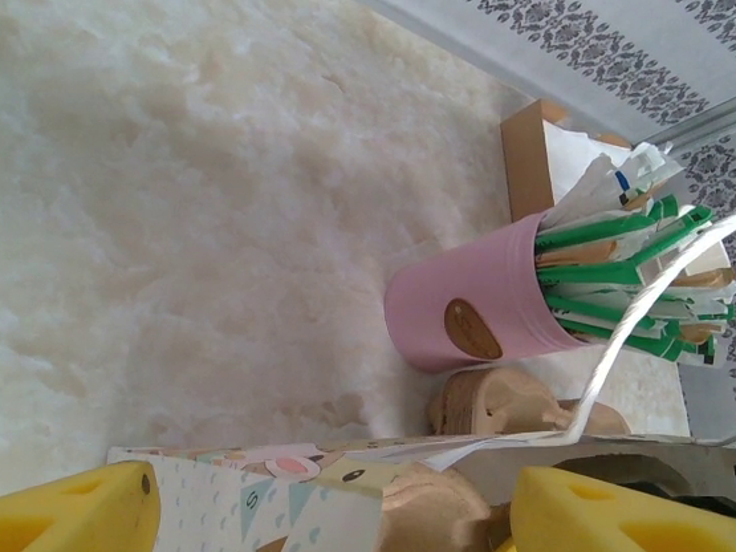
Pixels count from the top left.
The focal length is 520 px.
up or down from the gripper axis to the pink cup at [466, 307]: down
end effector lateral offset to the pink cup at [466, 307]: right 9.7 cm
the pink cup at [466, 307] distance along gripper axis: 28.0 cm
